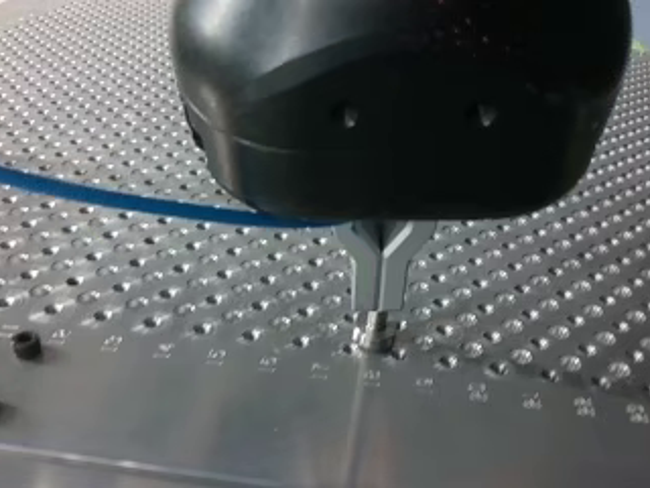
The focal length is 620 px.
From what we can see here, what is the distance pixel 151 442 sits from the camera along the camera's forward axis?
200 millimetres

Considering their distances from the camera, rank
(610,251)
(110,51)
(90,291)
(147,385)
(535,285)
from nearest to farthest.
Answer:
(147,385)
(90,291)
(535,285)
(610,251)
(110,51)

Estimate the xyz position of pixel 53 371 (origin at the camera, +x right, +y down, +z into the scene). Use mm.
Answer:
(-97, 45, 222)

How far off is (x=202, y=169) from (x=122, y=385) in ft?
0.583

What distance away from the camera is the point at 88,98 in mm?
449

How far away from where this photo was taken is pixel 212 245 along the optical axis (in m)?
0.300

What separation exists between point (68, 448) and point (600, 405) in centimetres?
19.0

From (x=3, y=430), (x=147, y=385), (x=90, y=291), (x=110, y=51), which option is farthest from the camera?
(x=110, y=51)

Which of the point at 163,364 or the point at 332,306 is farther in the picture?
the point at 332,306

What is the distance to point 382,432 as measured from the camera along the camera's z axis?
21.2 centimetres

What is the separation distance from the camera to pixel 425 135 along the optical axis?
83 millimetres

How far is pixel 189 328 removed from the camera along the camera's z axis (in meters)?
0.248

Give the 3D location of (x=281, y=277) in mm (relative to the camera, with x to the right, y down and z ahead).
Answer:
(-20, 15, 282)

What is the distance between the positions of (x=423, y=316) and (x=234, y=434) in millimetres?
103

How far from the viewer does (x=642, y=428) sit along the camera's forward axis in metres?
0.227

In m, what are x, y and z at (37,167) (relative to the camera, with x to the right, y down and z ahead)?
(-0.162, -0.043, 0.352)

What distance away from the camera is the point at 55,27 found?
0.602 metres

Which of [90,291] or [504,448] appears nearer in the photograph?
[504,448]

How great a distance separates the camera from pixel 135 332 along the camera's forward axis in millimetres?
243

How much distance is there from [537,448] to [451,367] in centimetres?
4.4

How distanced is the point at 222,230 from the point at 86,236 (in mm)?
64

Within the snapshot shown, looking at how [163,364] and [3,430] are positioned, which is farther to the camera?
[163,364]

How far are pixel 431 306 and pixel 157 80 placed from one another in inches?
12.96
